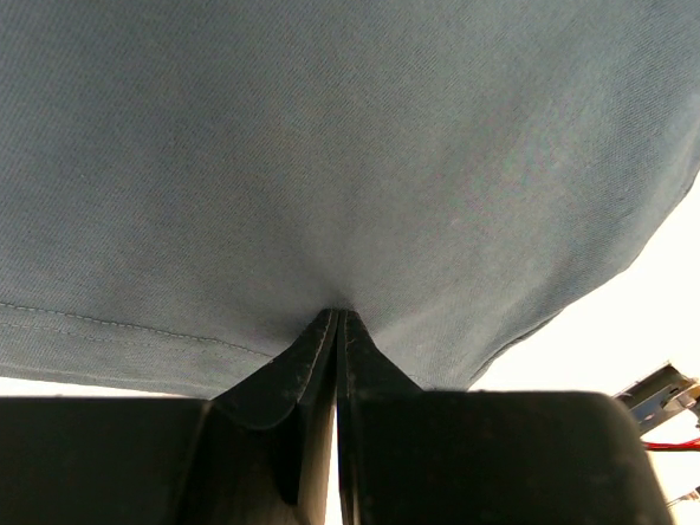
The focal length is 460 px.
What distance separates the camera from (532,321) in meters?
0.186

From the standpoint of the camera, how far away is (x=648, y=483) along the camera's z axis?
0.034 m

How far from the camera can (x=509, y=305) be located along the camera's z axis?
17.5 cm

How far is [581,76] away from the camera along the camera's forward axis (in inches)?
4.58

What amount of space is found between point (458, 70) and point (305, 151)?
0.129 ft

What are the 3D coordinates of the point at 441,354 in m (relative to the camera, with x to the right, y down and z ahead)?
(0.037, 0.037, 0.184)

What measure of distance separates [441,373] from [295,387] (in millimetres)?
124

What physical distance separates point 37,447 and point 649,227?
181 mm

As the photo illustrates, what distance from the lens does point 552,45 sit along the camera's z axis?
0.355ft

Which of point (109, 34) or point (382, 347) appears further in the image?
point (382, 347)

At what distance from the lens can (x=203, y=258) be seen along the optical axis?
11.8 cm

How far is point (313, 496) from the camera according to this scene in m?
0.074

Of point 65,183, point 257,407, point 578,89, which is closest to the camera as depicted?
point 257,407

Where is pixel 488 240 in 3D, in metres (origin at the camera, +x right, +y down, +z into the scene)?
(0.044, -0.007, 0.145)

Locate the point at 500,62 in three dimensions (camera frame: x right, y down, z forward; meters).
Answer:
(0.035, -0.046, 0.106)

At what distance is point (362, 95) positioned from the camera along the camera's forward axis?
10.2cm

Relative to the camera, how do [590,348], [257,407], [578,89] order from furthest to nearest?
[590,348] → [578,89] → [257,407]

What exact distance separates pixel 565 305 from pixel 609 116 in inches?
3.17

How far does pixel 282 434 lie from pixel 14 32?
8.0 centimetres

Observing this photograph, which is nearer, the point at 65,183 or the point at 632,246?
the point at 65,183

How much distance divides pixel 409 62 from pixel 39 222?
0.086m

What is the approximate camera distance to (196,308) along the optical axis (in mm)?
129

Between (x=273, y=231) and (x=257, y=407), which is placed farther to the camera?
(x=273, y=231)
